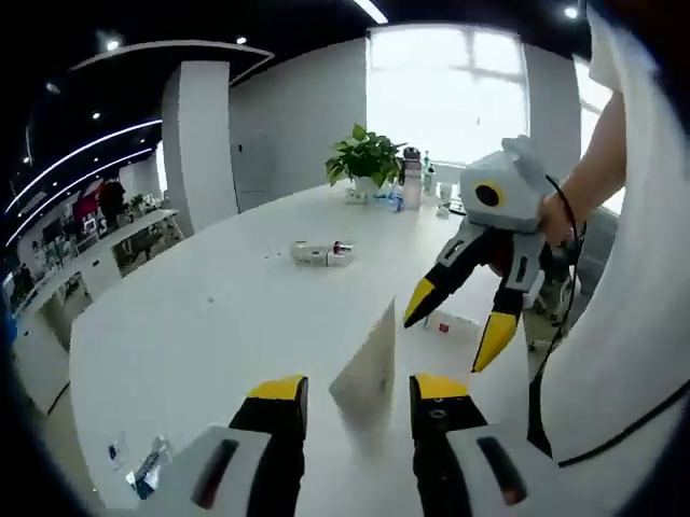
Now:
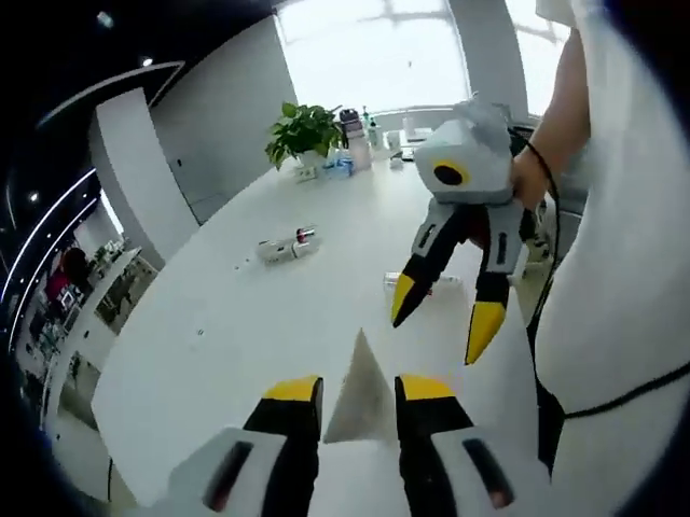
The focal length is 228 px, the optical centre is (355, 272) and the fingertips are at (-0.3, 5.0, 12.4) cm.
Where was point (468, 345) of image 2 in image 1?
[478, 352]
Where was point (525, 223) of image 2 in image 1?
[545, 254]
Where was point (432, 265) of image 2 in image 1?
[453, 276]
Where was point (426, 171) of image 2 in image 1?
[468, 190]
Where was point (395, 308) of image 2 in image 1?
[410, 308]
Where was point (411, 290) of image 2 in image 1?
[429, 294]
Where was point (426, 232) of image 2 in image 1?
[453, 247]
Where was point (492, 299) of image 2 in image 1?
[507, 312]
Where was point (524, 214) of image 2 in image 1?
[544, 247]
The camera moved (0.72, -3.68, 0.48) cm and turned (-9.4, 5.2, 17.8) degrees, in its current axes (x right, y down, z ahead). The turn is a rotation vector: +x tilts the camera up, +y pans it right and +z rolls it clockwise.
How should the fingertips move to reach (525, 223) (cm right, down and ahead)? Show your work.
Match in image 1: (545, 254)
Lens distortion: too large to triangulate
Depth by eye: about 13.6 cm
Right of the camera: about 13.0 cm
Down from the camera: about -3.8 cm
From the fingertips = (right, down, depth) - fingertips = (13.0, -3.8, 13.6) - (-0.3, 5.0, 12.4) = (13.3, -8.8, 1.2) cm
Between the fingers? no
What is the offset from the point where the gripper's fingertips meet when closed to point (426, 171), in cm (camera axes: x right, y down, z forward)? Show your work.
Match in image 1: (468, 190)
Lens distortion: too large to triangulate
Depth by eye: about 15.9 cm
Right of the camera: about 5.5 cm
Down from the camera: about -7.9 cm
From the fingertips = (right, down, depth) - fingertips = (5.5, -7.9, 15.9) - (-0.3, 5.0, 12.4) = (5.8, -12.9, 3.5) cm
Between the fingers? no
